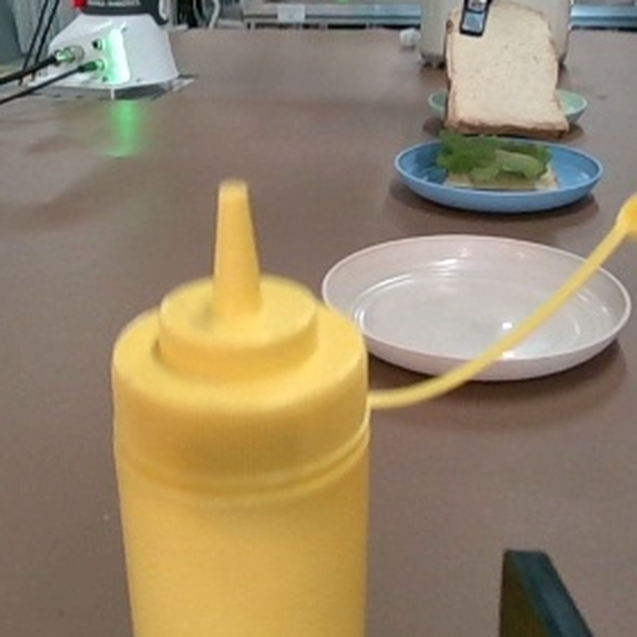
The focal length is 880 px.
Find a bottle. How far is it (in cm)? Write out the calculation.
Pixel: (244, 540)
Endpoints: (119, 485), (367, 485)
Span in the image = 367 - 119 = 248 px
Physical span ≈ 5.7 cm
Distance from the camera = focal length * physical span / span in the image = 880 * 5.7 / 248 = 20.2 cm
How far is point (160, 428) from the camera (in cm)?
18.6
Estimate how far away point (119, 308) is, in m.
0.615
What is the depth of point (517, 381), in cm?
51.1
